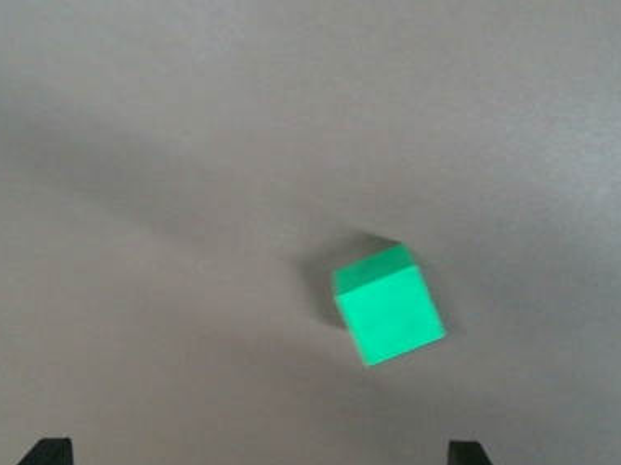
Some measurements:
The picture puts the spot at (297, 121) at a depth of 26 cm.
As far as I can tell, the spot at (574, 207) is 27 cm from the camera.
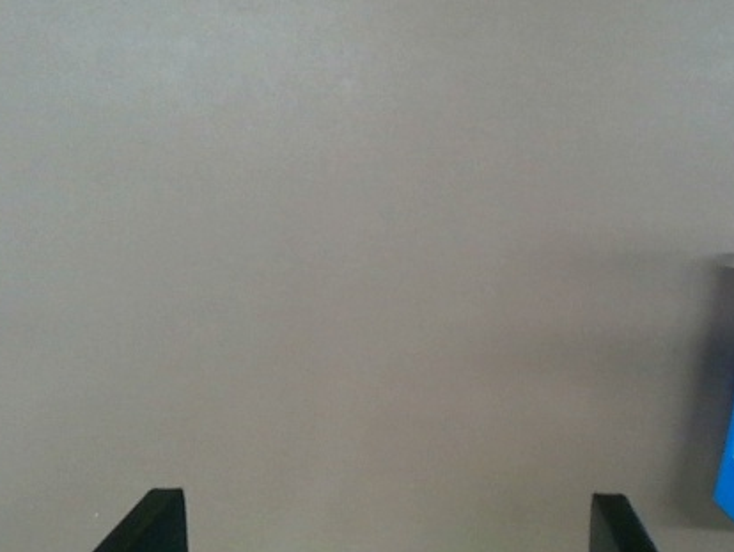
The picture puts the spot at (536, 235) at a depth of 62 cm.
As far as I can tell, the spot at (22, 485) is 73 cm from the camera.
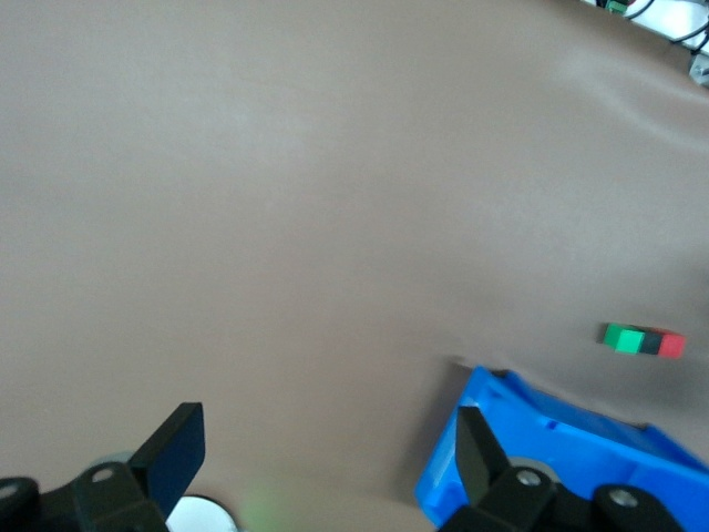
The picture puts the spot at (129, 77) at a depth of 60 cm.
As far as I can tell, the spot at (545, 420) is 55 cm from the camera.
